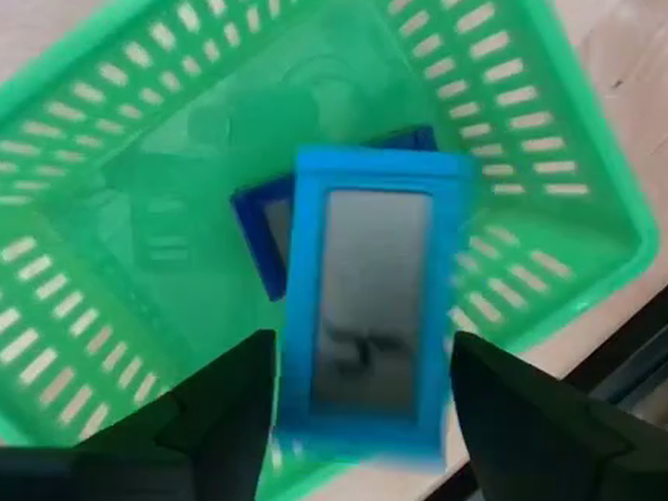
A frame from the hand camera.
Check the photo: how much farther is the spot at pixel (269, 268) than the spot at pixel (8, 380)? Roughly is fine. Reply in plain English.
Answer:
0.04 m behind.
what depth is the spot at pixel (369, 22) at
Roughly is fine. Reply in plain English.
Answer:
Depth: 0.16 m.
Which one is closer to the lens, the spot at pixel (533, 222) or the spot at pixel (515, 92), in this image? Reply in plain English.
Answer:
The spot at pixel (515, 92), it seems.
